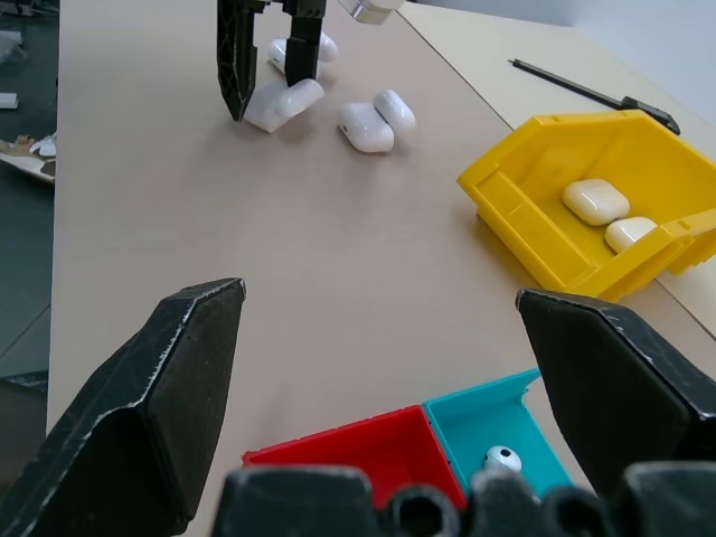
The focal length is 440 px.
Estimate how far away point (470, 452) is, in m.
0.194
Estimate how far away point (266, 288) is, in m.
0.230
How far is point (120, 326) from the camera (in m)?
0.196
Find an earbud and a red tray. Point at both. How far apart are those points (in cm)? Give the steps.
Earbud: pixel (371, 128), depth ≈ 32.7 cm
Red tray: pixel (394, 446), depth ≈ 18.3 cm
Difference in the image plane ≈ 17.9 cm
Depth difference = 32.7 - 18.3 = 14.4 cm
Distance = √(difference in the image plane² + depth difference²) = √(17.9² + 14.4²) = 23.0 cm
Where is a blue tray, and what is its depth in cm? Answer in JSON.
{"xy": [483, 416], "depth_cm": 20.7}
